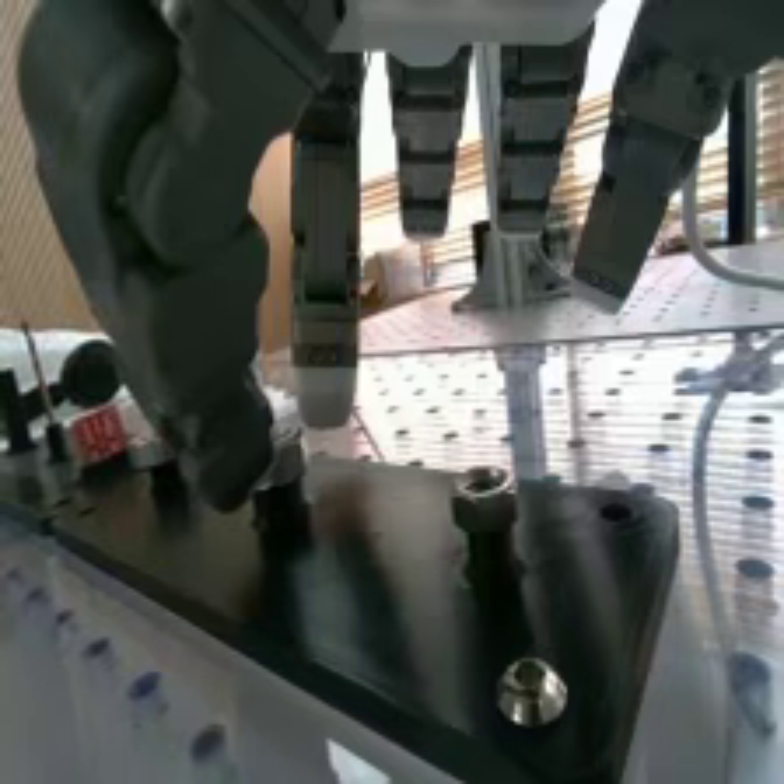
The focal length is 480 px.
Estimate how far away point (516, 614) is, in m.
0.086
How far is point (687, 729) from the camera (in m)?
0.067
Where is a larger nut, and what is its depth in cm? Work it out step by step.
Position in the image: (484, 498)
Edge pixels: (478, 467), (487, 529)
Apparent size = √((487 - 478)² + (529 - 467)²) = 63 px
True size ≈ 1.2 cm
Depth = focal length × true size / apparent size = 480 × 1.2 / 63 = 9.1 cm
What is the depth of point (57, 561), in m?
0.162
